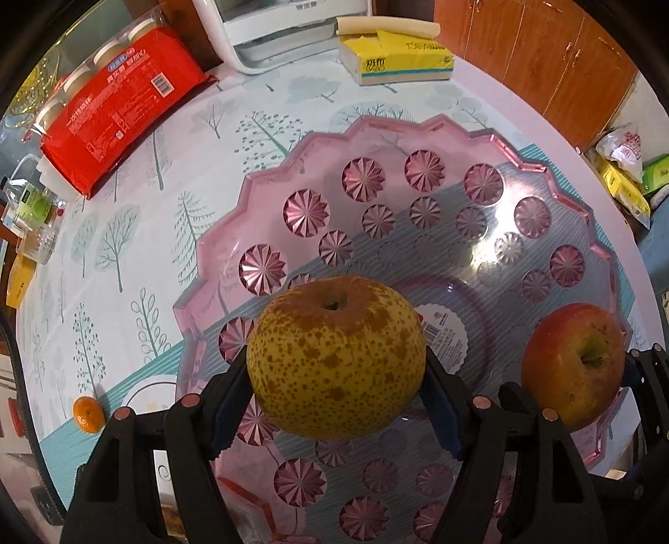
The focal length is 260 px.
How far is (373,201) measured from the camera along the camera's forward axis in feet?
0.53

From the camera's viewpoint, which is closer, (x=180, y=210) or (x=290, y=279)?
(x=290, y=279)

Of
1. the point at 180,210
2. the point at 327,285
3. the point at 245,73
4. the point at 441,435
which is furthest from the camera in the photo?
the point at 245,73

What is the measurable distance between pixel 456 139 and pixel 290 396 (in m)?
0.17

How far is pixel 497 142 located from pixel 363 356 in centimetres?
16.5

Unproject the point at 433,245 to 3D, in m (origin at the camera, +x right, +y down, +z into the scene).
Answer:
(0.071, -0.027, 0.170)

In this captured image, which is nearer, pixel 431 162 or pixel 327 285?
pixel 327 285

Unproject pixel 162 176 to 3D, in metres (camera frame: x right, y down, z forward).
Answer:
(-0.211, -0.133, 0.247)

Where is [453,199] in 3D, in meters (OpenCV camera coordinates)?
(0.084, -0.059, 0.159)

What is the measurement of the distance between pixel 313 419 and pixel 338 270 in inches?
4.22

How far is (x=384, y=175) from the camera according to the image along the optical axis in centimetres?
15.7

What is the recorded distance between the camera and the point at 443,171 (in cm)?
15.2

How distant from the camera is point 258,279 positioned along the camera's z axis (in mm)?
143

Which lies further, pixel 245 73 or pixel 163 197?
pixel 245 73

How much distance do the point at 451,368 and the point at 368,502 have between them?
0.10 m

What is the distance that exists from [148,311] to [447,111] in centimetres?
38.2

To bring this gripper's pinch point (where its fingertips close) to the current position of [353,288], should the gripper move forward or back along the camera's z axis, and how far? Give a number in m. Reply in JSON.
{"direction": "back", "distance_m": 0.037}

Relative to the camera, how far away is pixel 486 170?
14.2 centimetres

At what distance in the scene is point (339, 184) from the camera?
6.05 inches

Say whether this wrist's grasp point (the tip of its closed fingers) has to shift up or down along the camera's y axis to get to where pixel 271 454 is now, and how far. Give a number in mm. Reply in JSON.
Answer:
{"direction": "down", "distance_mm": 55}

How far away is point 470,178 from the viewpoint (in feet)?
0.49

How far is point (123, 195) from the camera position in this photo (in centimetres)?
25.3

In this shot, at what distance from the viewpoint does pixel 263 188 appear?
5.35 inches

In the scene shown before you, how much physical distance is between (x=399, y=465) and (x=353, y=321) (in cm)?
11.5

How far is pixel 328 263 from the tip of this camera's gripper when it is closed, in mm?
59

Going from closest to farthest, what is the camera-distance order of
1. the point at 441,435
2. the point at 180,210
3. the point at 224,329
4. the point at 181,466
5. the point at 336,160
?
the point at 181,466
the point at 441,435
the point at 224,329
the point at 336,160
the point at 180,210

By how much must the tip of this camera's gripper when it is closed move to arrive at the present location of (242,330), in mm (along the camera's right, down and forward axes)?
(-49, -9, 3)
